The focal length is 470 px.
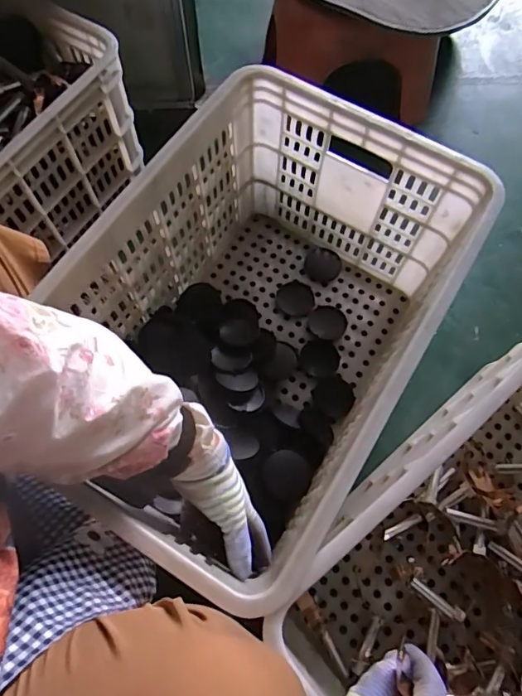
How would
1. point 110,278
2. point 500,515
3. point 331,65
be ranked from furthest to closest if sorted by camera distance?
point 331,65 → point 500,515 → point 110,278

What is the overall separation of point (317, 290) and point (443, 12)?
18.86 inches

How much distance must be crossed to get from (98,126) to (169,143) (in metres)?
0.185

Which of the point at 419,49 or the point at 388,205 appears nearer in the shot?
the point at 388,205

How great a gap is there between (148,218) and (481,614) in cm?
65.3

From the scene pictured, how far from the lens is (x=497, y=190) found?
52.6cm

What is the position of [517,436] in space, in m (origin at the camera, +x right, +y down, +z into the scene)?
(0.378, 0.130, 0.697)

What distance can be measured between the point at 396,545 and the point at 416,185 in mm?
473

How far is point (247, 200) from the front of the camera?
0.781 m

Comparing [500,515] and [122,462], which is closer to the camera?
[122,462]

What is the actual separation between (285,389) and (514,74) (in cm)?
82.8

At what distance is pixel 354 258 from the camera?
0.787 meters

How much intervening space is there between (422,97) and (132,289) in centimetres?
63.6

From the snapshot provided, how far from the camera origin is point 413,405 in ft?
2.361

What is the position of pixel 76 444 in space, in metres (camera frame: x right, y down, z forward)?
(-0.126, 0.066, 0.323)

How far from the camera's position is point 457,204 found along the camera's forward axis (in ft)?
1.893

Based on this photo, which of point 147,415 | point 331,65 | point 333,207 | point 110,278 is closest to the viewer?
point 147,415

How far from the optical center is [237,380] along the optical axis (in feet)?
2.186

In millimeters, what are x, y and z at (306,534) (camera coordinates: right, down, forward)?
(39, 157, 396)

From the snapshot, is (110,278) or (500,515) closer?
(110,278)

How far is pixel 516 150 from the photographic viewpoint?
3.015ft

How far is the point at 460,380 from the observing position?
0.745 m

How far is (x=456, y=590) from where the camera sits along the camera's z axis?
62.1 centimetres
